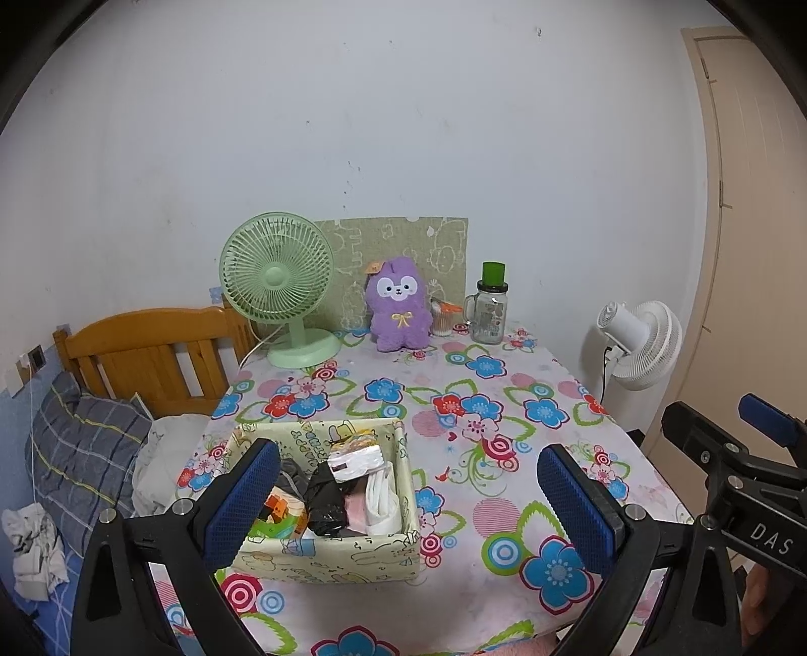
> Estimate how far the white floor fan at x=638, y=343 lies from the green lid at x=494, y=273 in the physical scene. Report lengths in centimeters. Just the number.
50.7
> In the real world, how wide is the purple plush rabbit at x=398, y=306 (centimeters)? Just the number.
12.8
> What distance separates the flowered table at x=504, y=403 from the wooden headboard at x=147, y=348 (centimeters)? Just the number.
97.6
> Find the distance between the green lid at x=494, y=273 and the camera. Report lengths in centimeters. Just the number.
65.0
> Length of the straight line joining the green desk fan at x=283, y=283 and the small cup at x=442, y=320 (centimeters)? Just the number.
38.6
> What's the distance between the pale fabric box at x=333, y=552 and the purple plush rabbit at x=398, y=306 (centimeters)? Just the number.
54.0
